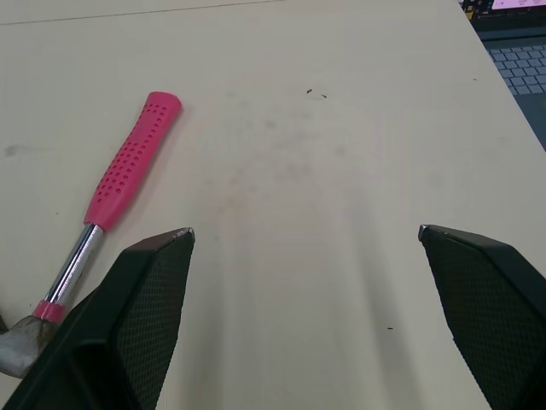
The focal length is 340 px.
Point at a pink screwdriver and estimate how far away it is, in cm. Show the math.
Position in the image: (120, 183)
Opposite edges: (43, 319), (170, 94)
Size in pixels = √((170 − 43)² + (319 − 94)²) = 258 px
Real size ≈ 15.1 cm
Depth = focal length × real size / size in pixels = 340 × 15.1 / 258 = 19.9 cm
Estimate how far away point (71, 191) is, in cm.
19.8
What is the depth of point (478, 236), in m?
0.081
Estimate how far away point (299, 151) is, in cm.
20.7
